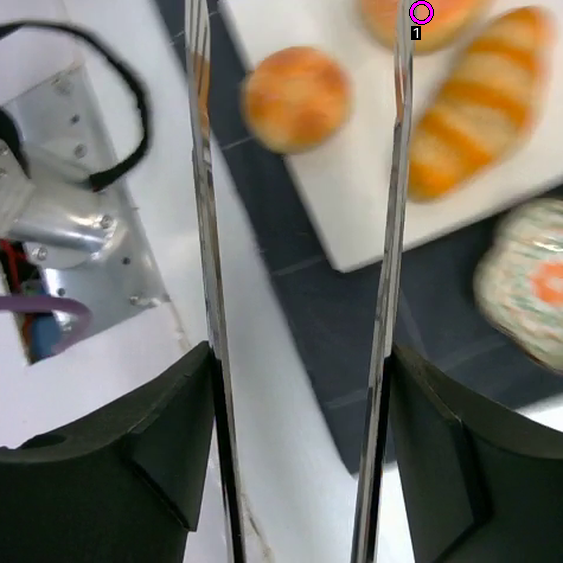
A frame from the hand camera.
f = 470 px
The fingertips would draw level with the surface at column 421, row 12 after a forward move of 21.9 centimeters.
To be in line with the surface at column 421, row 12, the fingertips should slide 7.0 centimeters right.
